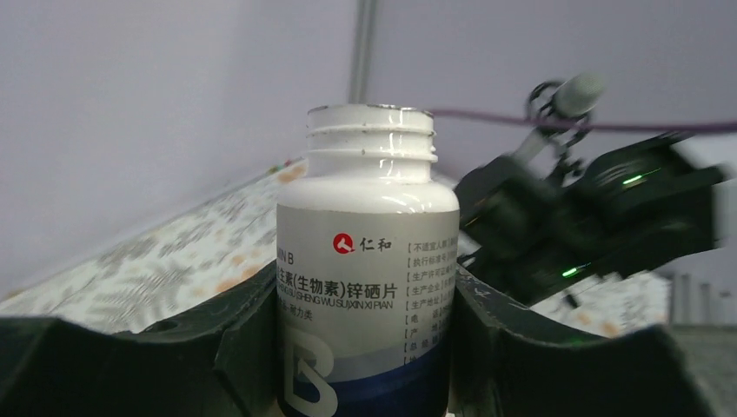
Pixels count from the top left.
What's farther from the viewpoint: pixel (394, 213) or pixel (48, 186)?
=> pixel (48, 186)
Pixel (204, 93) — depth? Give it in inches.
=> 23 inches
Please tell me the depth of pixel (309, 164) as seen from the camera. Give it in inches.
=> 4 inches
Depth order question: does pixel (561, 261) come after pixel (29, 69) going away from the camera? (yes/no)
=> no
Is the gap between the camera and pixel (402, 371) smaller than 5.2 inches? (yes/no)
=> yes
